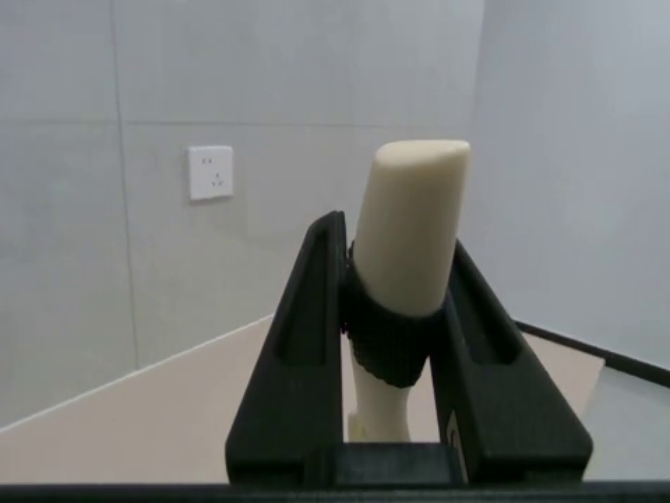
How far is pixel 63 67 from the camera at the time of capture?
498 mm

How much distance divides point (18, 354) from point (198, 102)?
1.259ft

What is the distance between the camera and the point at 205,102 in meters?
0.64

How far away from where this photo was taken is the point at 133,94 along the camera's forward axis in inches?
22.10

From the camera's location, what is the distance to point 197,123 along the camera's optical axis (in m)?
0.64

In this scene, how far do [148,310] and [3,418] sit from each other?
0.668 ft

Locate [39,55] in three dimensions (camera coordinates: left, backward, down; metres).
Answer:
(0.302, -0.479, -0.201)

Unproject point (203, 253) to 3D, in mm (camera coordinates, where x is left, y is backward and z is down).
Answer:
(201, -708, 4)

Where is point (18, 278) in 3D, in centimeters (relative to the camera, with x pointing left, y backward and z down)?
(35.4, -52.1, 3.1)

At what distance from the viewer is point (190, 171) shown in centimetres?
64.8

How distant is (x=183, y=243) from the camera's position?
67.3cm

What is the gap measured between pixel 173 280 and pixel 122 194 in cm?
15.1

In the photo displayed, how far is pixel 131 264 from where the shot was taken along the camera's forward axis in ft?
2.03

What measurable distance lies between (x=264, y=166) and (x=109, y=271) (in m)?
0.29

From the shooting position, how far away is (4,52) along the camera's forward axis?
1.501 feet

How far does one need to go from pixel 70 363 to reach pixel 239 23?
0.52 m

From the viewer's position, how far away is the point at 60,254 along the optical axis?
1.796 ft

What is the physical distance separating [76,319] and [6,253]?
0.387 feet
